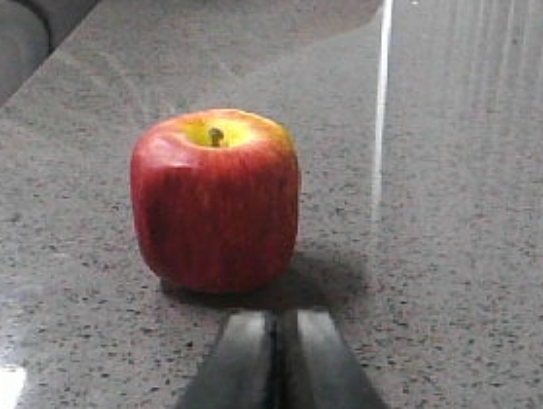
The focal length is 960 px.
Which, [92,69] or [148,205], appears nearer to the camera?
[148,205]

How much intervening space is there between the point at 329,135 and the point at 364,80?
115mm

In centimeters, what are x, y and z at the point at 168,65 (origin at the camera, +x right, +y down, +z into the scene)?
(-7.6, -10.2, 70.0)

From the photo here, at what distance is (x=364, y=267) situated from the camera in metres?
0.43

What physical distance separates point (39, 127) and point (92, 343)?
9.66 inches

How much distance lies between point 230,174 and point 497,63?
410 millimetres

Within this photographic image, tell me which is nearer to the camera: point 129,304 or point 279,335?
point 279,335

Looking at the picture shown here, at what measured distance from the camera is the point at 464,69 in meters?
0.70

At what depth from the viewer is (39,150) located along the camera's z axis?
543 mm

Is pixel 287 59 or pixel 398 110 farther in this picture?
pixel 287 59

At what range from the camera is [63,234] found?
1.469 feet

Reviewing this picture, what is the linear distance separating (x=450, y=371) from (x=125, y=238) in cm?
16.7

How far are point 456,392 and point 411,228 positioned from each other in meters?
0.13

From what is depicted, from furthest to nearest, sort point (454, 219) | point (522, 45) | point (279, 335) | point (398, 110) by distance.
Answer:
point (522, 45) → point (398, 110) → point (454, 219) → point (279, 335)

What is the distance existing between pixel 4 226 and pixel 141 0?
1.544ft

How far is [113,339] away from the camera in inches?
14.47

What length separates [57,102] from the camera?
620mm

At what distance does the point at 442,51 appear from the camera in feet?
2.45

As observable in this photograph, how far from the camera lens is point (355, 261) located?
431mm

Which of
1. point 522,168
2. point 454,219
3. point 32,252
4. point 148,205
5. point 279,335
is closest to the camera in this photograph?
point 279,335

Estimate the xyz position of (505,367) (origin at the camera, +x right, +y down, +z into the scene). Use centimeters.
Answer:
(8.5, 5.9, 35.8)

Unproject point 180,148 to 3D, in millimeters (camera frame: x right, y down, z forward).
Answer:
(-36, -22, 373)

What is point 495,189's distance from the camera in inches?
19.97
